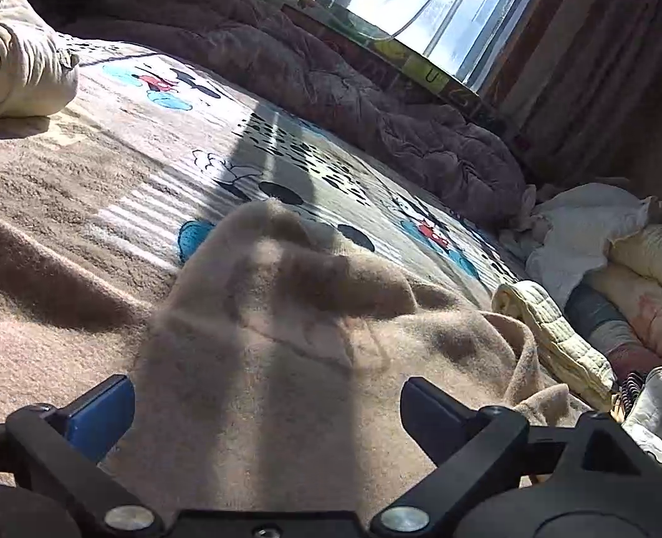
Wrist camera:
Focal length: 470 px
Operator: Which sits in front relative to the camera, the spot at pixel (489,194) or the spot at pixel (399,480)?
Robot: spot at pixel (399,480)
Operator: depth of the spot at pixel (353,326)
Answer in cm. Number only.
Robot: 34.6
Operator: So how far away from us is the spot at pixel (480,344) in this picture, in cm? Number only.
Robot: 42.8
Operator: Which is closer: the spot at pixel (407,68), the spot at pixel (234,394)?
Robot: spot at pixel (234,394)
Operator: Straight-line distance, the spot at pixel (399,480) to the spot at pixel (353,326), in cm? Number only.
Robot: 13.7
